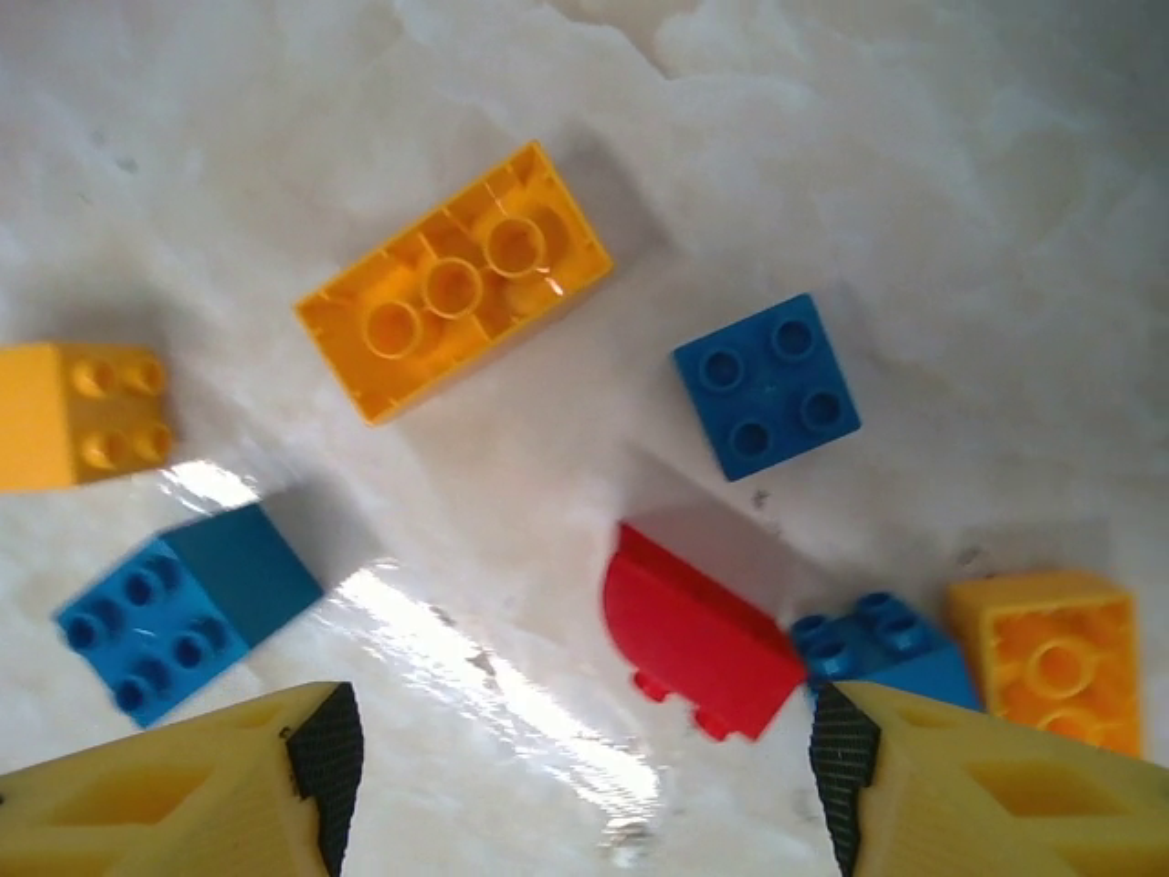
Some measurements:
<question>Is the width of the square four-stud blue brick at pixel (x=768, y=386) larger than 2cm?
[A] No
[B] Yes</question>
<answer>B</answer>
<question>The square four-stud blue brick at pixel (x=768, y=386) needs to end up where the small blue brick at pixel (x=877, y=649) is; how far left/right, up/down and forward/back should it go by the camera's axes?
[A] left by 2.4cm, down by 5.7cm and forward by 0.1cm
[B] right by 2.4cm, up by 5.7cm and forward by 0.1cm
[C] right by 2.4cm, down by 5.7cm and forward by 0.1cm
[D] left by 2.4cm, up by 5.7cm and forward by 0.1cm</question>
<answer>C</answer>
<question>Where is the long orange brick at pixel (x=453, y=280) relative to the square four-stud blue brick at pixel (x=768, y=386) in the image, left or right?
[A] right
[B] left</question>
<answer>B</answer>
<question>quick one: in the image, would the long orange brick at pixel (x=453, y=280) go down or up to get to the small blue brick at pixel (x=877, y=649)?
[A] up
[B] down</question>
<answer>B</answer>
